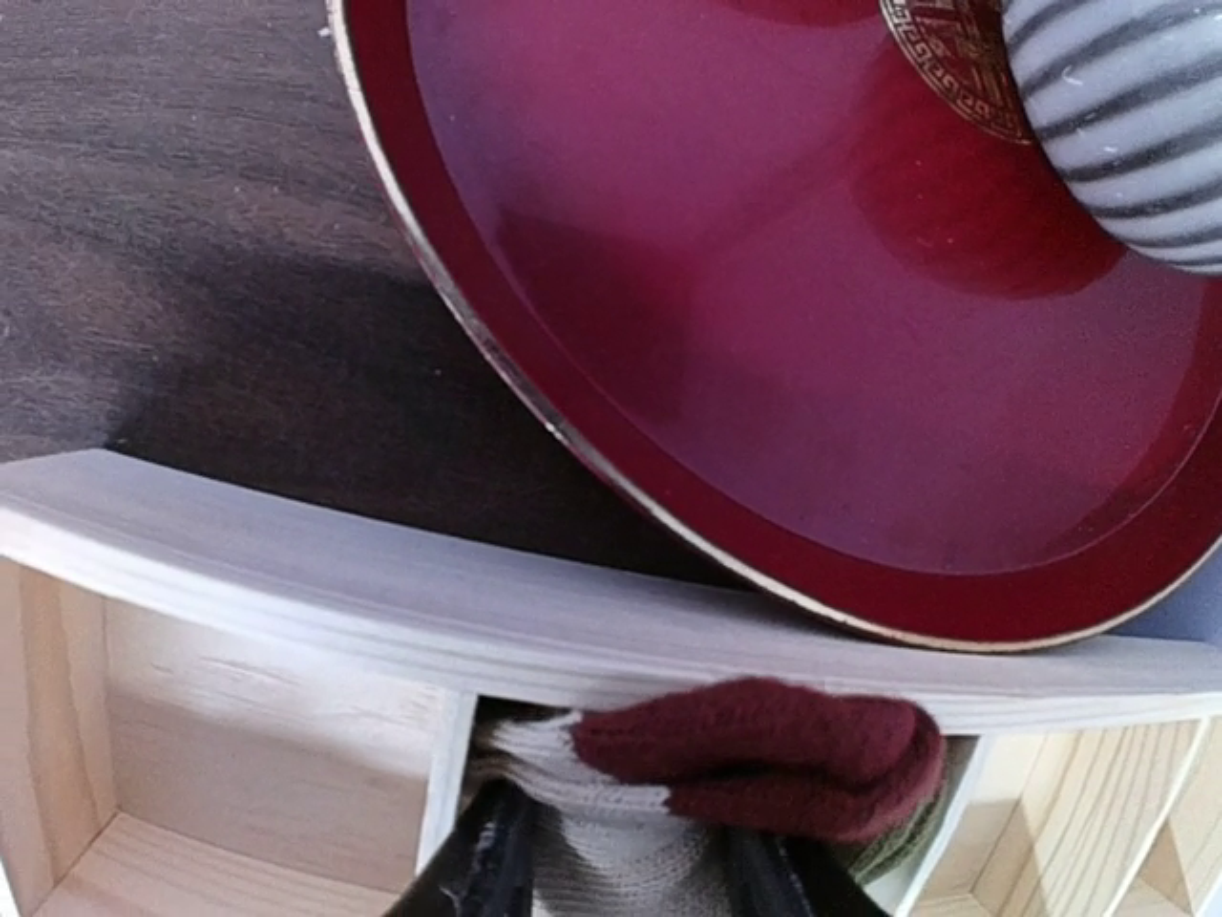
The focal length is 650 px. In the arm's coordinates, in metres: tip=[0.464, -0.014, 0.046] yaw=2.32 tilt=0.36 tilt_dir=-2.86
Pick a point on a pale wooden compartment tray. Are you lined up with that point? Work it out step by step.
Pale wooden compartment tray: pixel (243, 677)
Going straight down, the gripper lands at: (630, 803)
Offset right in the picture ~ -0.075 m
Offset up in the picture ~ 0.009 m
Picture right, in the arm's axes = (cos(yaw), sin(yaw)) = (cos(2.32), sin(2.32)) = (-0.681, 0.732)
Picture up, in the arm's axes = (-sin(yaw), cos(yaw)) = (-0.732, -0.681)
Move = offset right * picture right + offset up * picture up = -0.075 * (-0.681, 0.732) + 0.009 * (-0.732, -0.681) = (0.044, -0.061) m
New position = tip + move = (0.464, -0.014) + (0.044, -0.061) = (0.508, -0.075) m
Length of the move = sqrt(0.044**2 + (-0.061)**2) = 0.075 m
Lined up (within 0.02 m)? 0.075 >= 0.02, so no
